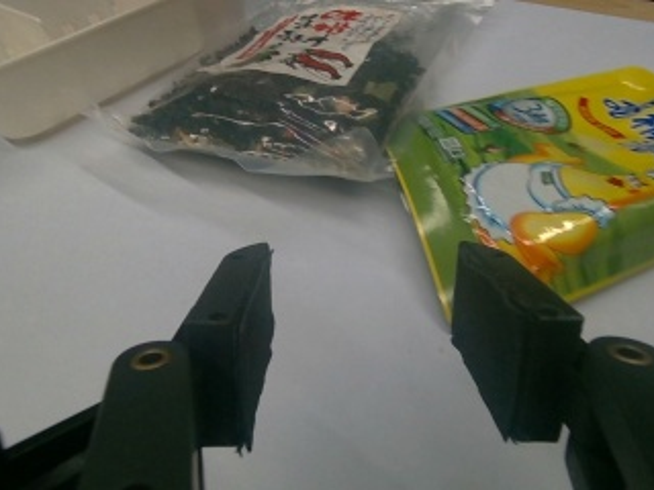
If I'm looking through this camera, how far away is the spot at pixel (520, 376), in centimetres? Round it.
7 cm.
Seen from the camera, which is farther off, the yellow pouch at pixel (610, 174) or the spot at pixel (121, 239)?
The spot at pixel (121, 239).
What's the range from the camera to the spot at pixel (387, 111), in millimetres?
229 mm.
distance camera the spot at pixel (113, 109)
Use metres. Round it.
0.31 m.
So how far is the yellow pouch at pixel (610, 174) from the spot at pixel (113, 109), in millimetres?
307 mm.
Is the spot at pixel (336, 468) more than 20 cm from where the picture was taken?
No.
